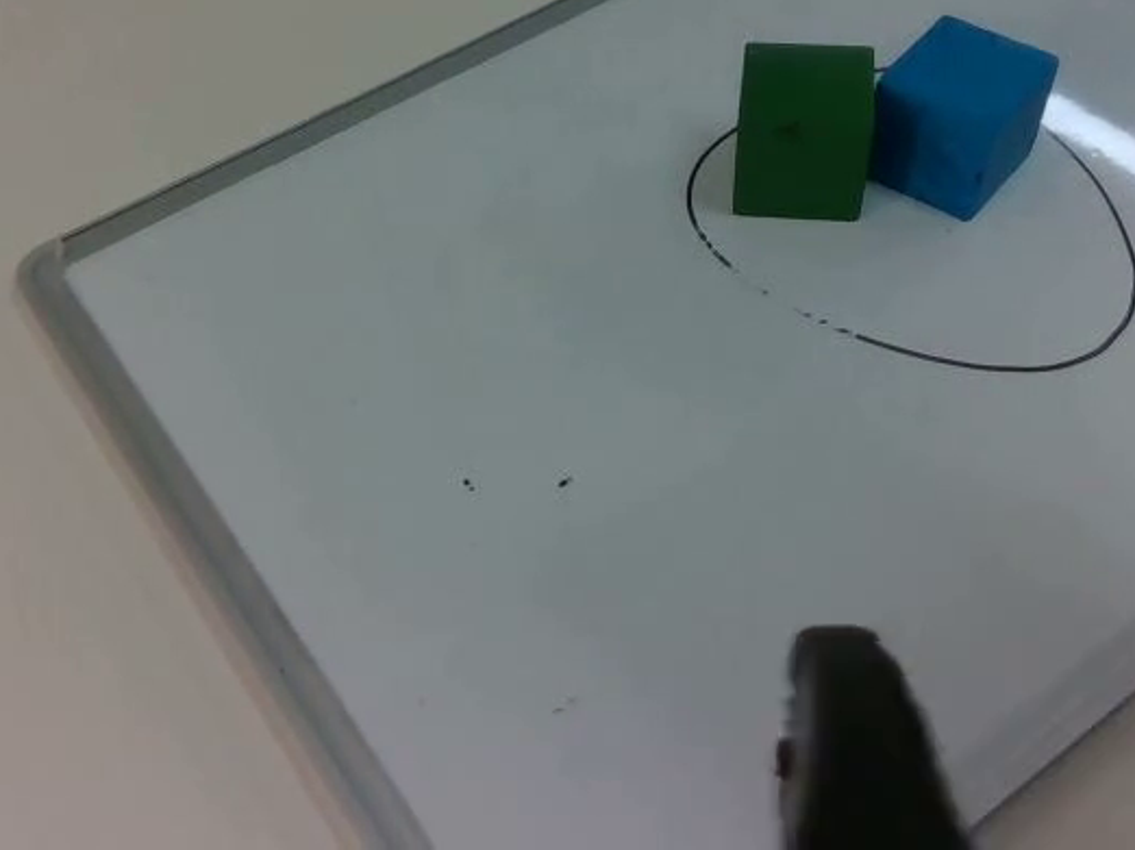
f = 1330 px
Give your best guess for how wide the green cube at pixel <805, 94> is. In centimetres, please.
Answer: 4.8cm
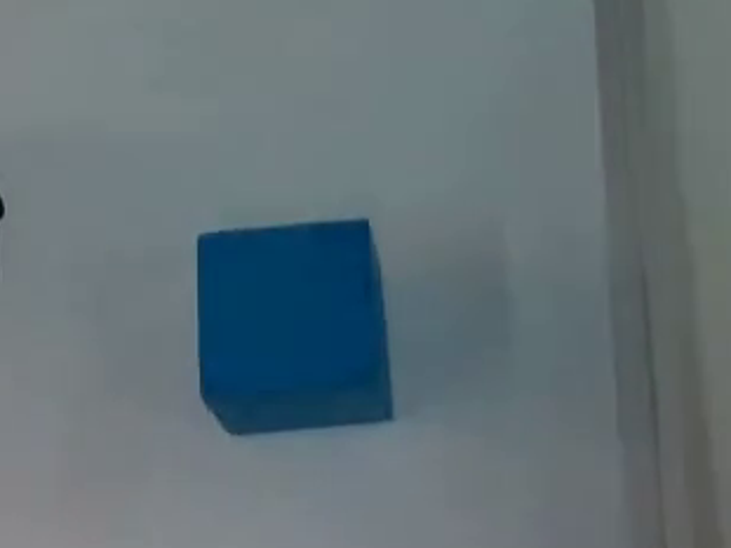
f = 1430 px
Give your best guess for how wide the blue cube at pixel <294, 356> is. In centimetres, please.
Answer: 5.0cm
